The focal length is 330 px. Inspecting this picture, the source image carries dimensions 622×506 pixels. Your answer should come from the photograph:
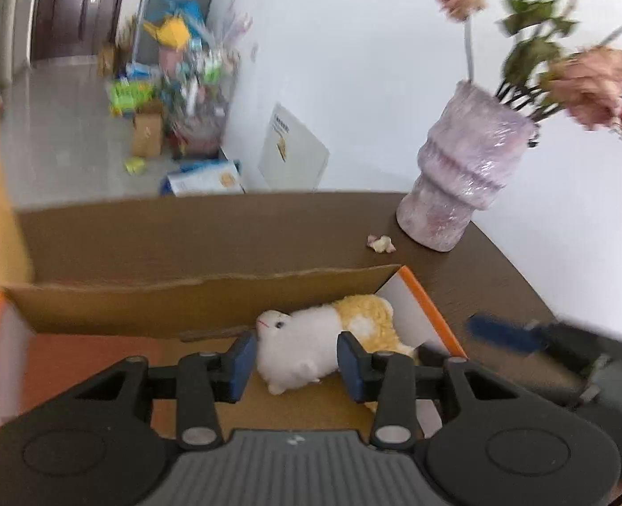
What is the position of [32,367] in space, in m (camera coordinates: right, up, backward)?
(-0.179, -0.074, -0.148)

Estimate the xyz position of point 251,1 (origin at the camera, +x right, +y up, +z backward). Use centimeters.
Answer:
(-30.5, 136.7, -140.6)

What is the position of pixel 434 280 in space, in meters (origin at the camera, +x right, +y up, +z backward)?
(0.166, -0.036, -0.423)

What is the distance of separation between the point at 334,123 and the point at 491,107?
0.73 metres

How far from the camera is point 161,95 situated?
6.421 feet

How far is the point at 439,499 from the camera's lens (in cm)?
3.9

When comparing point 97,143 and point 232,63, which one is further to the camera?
point 97,143

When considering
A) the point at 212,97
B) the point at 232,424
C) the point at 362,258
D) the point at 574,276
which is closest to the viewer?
the point at 232,424

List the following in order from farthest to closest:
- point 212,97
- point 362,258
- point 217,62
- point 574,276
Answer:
point 212,97, point 217,62, point 574,276, point 362,258

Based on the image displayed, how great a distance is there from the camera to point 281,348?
22.4 cm

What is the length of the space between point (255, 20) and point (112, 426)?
6.036ft

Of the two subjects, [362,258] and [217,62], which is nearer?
[362,258]

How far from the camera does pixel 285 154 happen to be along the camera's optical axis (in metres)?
1.24

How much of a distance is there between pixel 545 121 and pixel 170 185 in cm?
121.7

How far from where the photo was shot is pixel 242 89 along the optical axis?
1.55m

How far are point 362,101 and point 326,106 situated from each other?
17.5cm

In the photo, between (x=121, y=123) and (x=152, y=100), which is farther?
(x=121, y=123)

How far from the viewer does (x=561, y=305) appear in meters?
0.48

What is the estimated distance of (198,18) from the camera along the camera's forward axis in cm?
167.4

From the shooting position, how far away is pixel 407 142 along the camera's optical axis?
0.79 m

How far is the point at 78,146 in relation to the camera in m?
1.65

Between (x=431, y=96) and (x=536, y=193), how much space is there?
0.35m

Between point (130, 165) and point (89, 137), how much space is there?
590 mm
